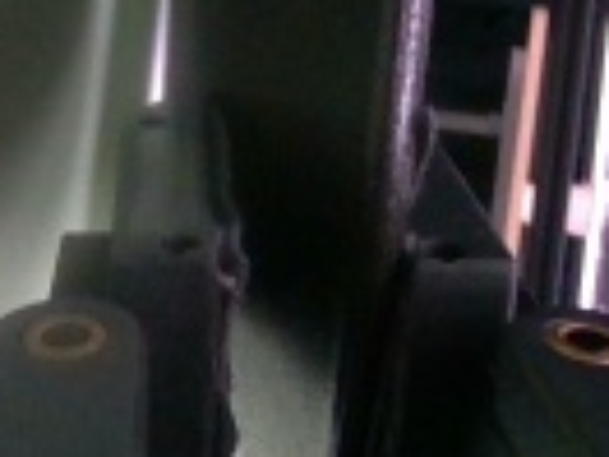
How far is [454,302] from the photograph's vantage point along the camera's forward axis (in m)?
0.083

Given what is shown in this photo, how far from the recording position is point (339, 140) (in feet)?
0.282

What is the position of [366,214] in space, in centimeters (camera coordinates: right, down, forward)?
(0.5, -0.1, 8.3)

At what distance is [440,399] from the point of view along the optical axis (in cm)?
8.6

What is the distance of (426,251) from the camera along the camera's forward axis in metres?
0.085

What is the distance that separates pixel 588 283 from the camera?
1.742m

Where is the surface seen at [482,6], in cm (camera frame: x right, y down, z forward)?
(32.5, -41.5, 189.7)

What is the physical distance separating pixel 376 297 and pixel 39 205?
171mm

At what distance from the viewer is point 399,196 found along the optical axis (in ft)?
0.279

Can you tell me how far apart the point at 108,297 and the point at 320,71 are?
0.027m

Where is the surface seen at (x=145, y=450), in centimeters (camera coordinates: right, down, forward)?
(-1.0, 1.4, 6.5)

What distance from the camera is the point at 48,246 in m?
0.250

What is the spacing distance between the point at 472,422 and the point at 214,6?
0.063 m

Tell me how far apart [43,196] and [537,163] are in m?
1.192

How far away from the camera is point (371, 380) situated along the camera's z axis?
8.8 cm

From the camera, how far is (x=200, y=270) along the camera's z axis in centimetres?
8.3

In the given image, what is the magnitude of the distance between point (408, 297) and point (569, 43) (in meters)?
1.300
